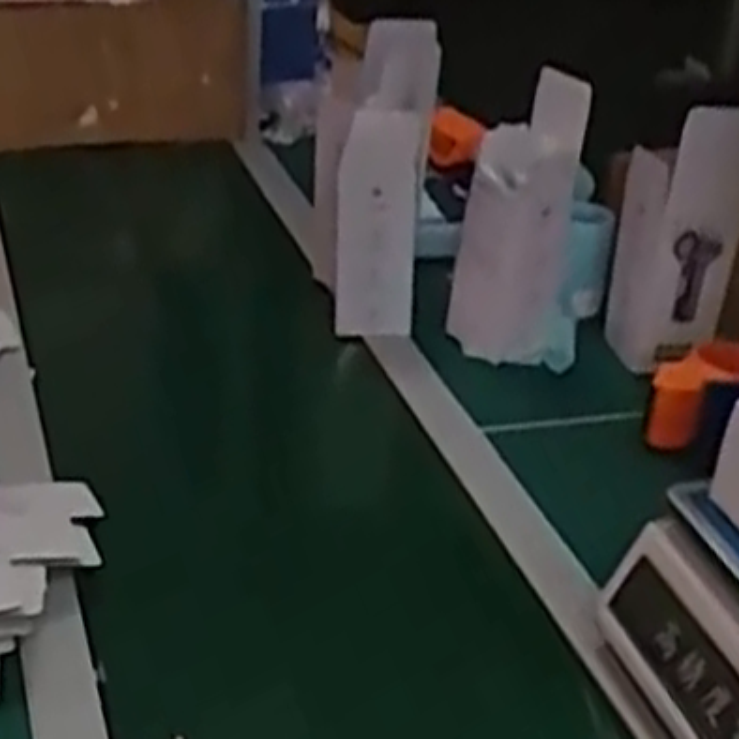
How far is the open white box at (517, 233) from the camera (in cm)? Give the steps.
Endpoints: (543, 67), (500, 363)
Actual size ≈ 26.8 cm
Apparent size = √((543 − 500)² + (363 − 67)²) = 299 px
Focal length ≈ 1320 px
Depth = focal length × actual size ÷ apparent size = 1320 × 26.8 ÷ 299 = 118.3 cm
